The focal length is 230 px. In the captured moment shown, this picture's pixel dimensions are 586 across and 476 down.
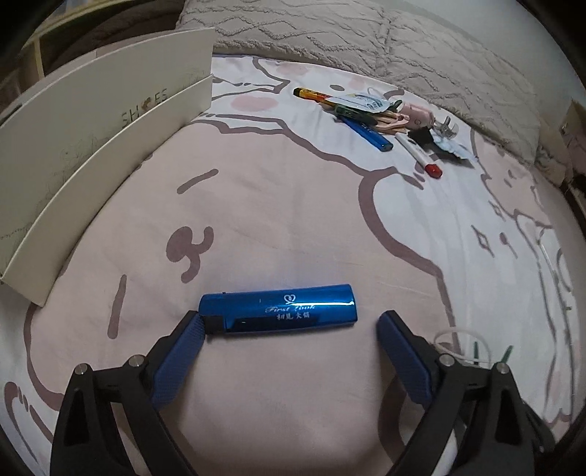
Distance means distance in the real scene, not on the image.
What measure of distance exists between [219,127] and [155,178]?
0.093m

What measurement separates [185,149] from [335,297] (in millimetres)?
184

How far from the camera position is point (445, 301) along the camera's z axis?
0.122 m

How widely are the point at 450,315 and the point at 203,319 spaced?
148 millimetres

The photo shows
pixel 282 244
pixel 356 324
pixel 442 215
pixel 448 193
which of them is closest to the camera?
pixel 356 324

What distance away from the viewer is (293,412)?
85 mm

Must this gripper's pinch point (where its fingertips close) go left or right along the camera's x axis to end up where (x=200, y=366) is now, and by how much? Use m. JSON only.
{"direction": "left", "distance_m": 0.043}

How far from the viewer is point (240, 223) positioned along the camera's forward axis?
0.138 m

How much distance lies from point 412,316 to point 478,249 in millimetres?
114

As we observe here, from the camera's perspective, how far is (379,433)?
0.258 ft

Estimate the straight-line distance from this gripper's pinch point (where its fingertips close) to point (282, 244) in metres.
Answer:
0.040

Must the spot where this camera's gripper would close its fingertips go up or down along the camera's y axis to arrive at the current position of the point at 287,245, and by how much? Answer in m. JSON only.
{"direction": "up", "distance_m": 0.039}

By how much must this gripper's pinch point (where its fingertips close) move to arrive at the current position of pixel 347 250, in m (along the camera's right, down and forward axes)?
(0.035, -0.036, 0.004)

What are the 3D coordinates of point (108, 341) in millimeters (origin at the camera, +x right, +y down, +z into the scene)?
(-101, 49, 87)

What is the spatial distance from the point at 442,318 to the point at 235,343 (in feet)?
0.410

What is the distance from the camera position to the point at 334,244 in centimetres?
13.6

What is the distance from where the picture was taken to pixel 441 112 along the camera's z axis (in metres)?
0.284

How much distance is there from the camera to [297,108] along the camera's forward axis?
24.3 cm

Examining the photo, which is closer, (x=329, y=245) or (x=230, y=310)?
(x=230, y=310)

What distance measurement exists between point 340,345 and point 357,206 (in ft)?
0.322

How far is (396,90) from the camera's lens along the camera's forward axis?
0.967ft

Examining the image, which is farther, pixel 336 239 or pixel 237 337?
pixel 336 239

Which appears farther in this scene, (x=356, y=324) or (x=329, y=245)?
(x=329, y=245)

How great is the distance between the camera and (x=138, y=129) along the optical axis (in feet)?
0.473

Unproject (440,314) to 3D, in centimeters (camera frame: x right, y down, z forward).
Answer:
(9.6, 4.0, 11.7)

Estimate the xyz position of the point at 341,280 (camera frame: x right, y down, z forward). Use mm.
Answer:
(28, 16, 124)

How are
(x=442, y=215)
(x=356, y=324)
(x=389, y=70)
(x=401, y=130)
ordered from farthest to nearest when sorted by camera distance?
(x=389, y=70)
(x=401, y=130)
(x=442, y=215)
(x=356, y=324)
